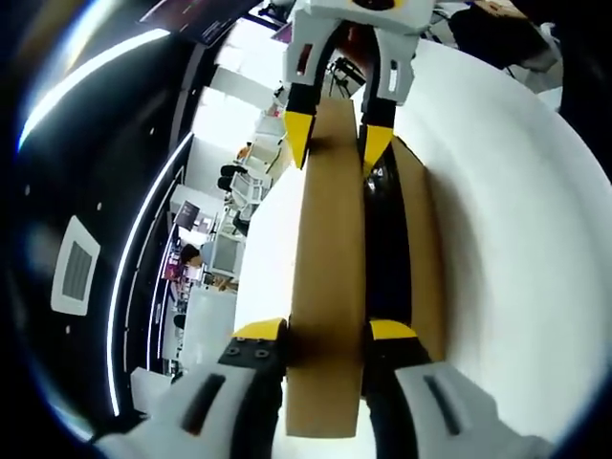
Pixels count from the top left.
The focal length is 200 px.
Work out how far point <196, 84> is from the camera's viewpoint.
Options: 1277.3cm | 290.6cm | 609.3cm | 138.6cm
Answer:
290.6cm
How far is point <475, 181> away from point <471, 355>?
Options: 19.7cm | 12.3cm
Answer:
19.7cm
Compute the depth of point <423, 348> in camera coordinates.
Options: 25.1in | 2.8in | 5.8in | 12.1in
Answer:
2.8in
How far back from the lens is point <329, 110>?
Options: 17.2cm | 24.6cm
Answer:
17.2cm
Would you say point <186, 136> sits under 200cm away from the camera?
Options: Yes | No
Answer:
No
